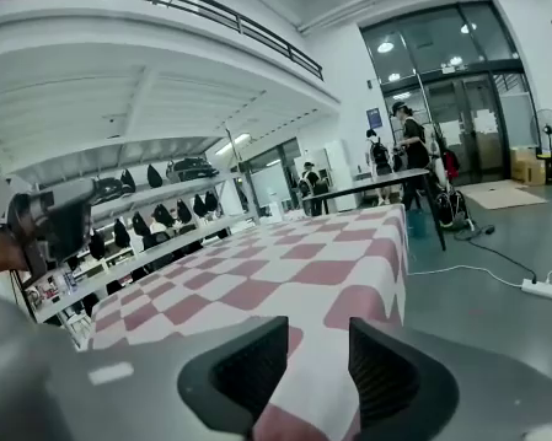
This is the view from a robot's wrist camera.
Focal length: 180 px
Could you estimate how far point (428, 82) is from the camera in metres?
2.68 m
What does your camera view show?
It shows a table with a pink and white checkered cover in a large indoor room, with dark gripper jaws in the foreground and people in the background.
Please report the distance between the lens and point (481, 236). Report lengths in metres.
1.05 m
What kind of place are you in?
A large indoor workspace
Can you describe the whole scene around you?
Dark gripper jaws are in front of a long table covered in a pink and white checkered cloth. Shelves with dark items run along the left, and a person in a dark cap and top stands near another table on the right. Behind them are tall glass doors, with some cardboard boxes to the right.
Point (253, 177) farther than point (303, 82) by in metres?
3.65 m
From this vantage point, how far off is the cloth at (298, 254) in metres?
0.35 m
